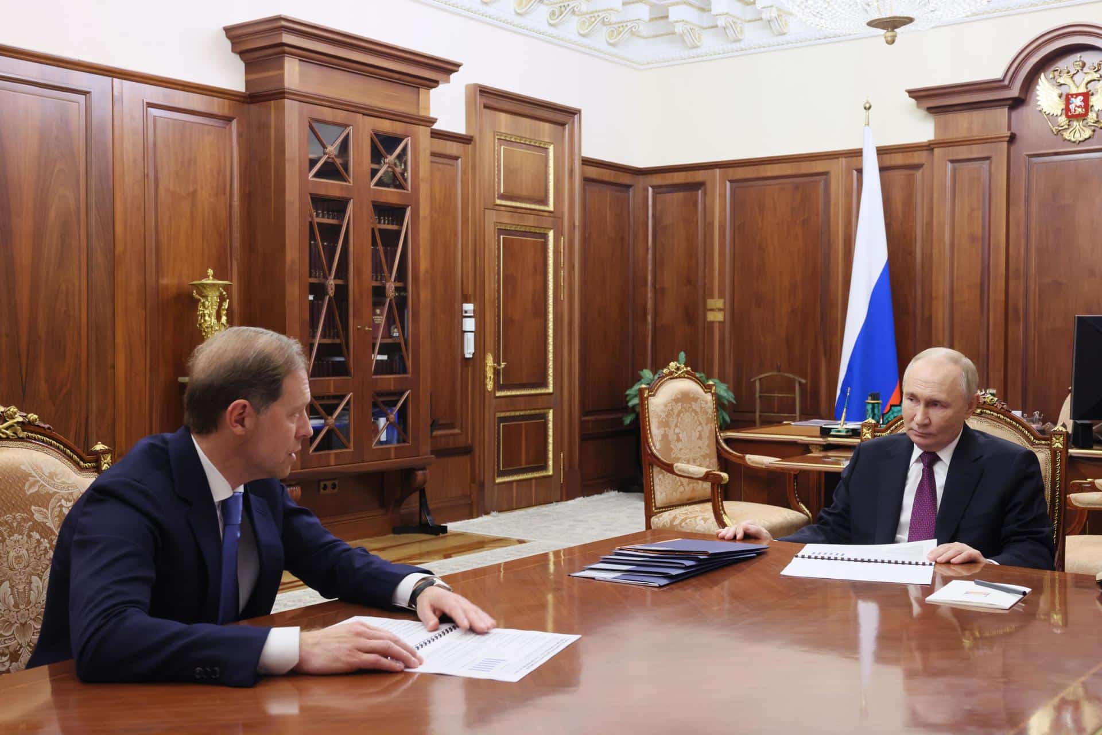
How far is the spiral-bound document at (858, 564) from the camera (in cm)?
243.9
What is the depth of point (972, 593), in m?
2.117
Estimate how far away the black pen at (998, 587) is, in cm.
216.5
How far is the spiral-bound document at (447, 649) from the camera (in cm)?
176.9
